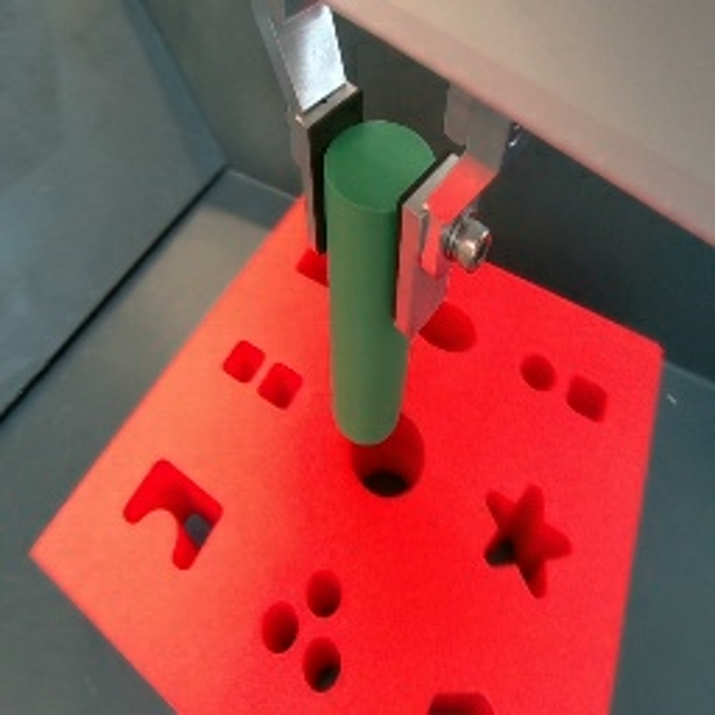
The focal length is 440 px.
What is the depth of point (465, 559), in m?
0.183
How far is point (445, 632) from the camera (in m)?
0.170
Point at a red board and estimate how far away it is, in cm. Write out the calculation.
Pixel: (236, 548)
Opposite edges: (116, 440), (638, 521)
Size in pixels = sqrt((638 - 116)^2 + (521 - 440)^2) = 528 px
Actual size ≈ 24.4 cm
Depth = focal length * actual size / size in pixels = 440 * 24.4 / 528 = 20.3 cm
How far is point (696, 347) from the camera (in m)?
0.274
